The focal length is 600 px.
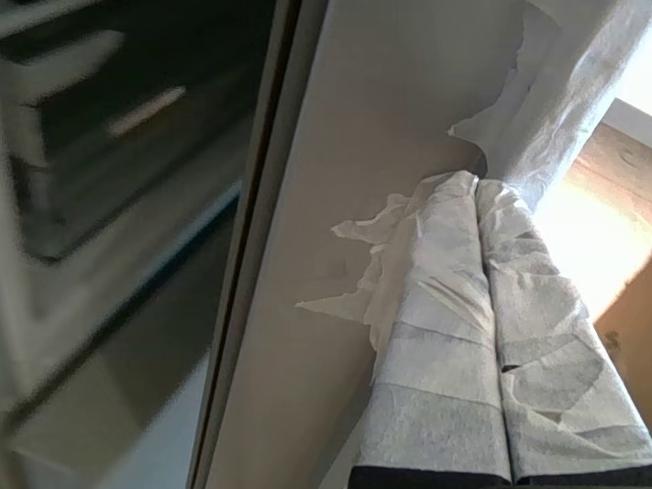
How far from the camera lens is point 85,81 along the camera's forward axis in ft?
1.152

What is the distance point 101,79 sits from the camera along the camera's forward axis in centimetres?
36.3

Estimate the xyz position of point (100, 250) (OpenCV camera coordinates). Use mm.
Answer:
(-153, 4, 442)

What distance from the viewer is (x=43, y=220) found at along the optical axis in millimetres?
377

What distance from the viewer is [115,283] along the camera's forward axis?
45.9cm

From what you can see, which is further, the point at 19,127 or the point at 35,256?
the point at 35,256

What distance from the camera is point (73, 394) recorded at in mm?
409

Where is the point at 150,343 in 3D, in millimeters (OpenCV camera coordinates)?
(-120, 69, 443)

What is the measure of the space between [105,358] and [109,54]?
197 mm

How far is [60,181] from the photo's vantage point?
0.374 metres

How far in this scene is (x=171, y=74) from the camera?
42.5cm

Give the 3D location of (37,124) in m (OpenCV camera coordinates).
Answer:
(-0.147, -0.062, 0.334)

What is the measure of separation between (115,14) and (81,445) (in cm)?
25.5

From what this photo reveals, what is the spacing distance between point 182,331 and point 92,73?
0.622 ft

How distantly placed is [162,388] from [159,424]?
2.3 cm

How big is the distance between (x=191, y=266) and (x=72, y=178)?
132 mm

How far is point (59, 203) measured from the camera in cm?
38.2

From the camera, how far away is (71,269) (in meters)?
0.420
